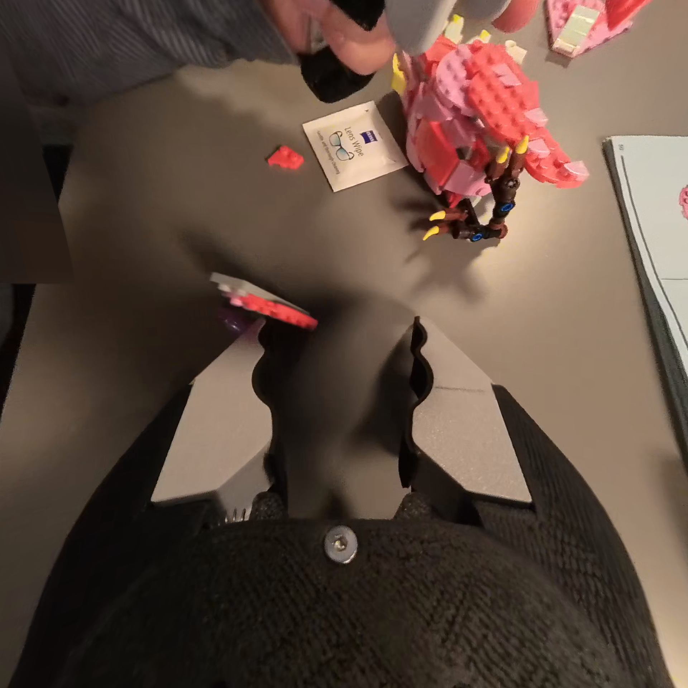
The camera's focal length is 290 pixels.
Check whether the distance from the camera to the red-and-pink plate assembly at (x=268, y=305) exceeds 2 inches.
yes
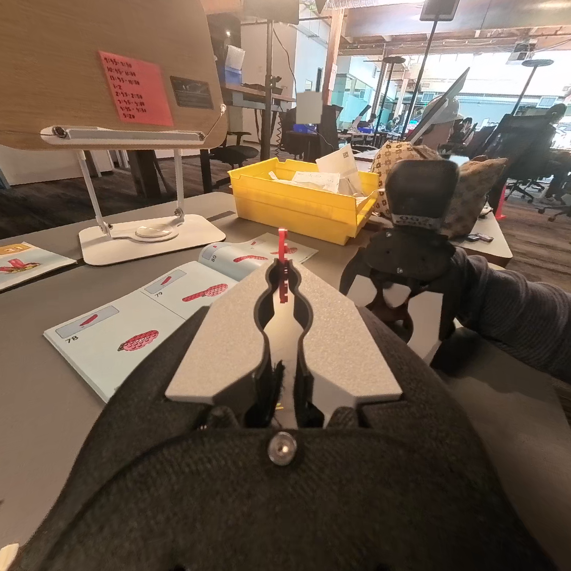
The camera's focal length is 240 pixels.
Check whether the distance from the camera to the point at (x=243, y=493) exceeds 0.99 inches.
yes
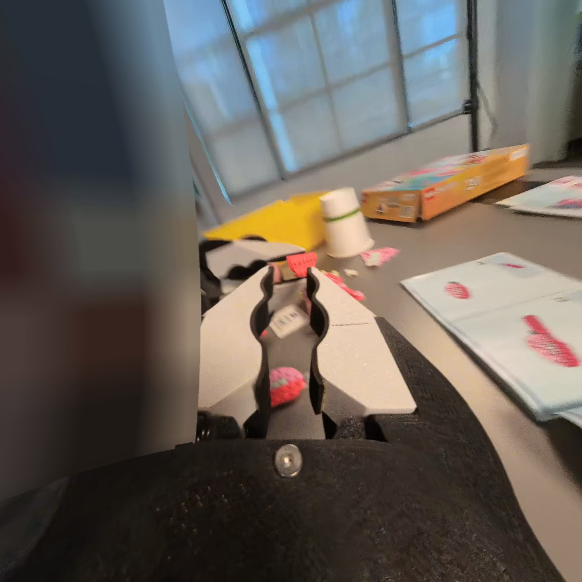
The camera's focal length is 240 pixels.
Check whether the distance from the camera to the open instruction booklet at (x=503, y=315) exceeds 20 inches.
no
